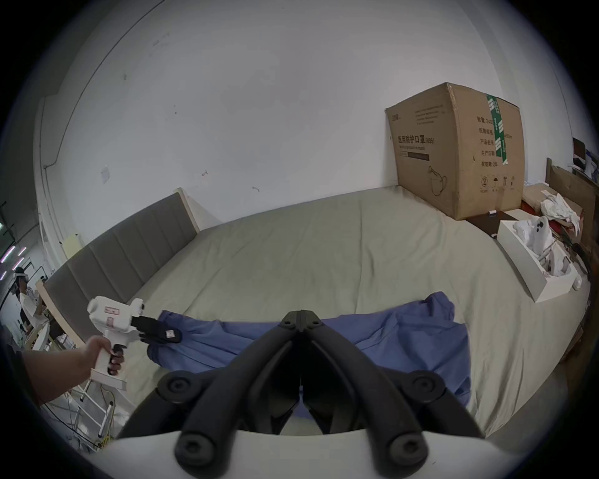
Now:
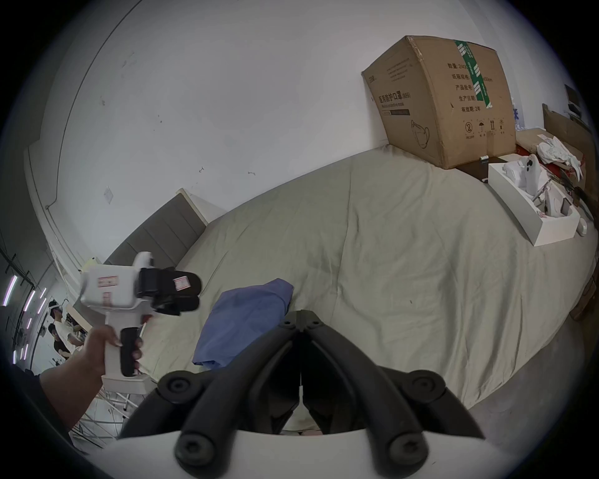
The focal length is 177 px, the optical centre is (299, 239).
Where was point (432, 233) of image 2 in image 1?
[447, 286]
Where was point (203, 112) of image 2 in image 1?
[221, 114]
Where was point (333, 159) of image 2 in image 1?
[341, 191]
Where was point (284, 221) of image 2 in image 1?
[288, 249]
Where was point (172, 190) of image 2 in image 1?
[170, 188]
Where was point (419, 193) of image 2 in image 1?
[433, 242]
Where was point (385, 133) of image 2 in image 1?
[396, 174]
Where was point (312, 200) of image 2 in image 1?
[319, 231]
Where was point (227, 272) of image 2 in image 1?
[218, 293]
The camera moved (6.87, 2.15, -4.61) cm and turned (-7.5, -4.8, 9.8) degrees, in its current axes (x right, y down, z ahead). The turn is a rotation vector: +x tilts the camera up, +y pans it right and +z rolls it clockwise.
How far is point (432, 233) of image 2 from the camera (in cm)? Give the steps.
Same point in image 1: (447, 286)
Lens distortion: too large to triangulate
Depth by eye ≈ 31.6 cm
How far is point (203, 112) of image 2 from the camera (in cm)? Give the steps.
Same point in image 1: (221, 114)
Lens distortion: too large to triangulate
Depth by eye ≈ 87.1 cm
